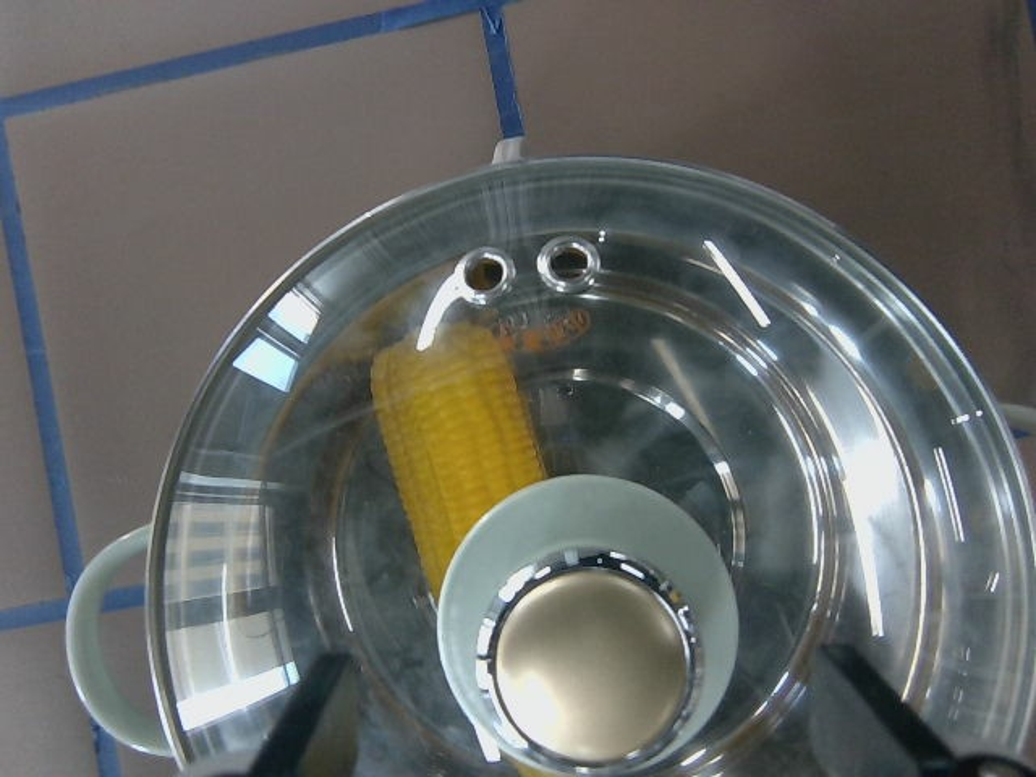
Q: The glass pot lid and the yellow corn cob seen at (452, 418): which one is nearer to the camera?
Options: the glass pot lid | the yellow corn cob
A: the yellow corn cob
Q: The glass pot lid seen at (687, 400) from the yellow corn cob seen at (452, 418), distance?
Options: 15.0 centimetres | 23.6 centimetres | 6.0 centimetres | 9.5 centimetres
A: 9.5 centimetres
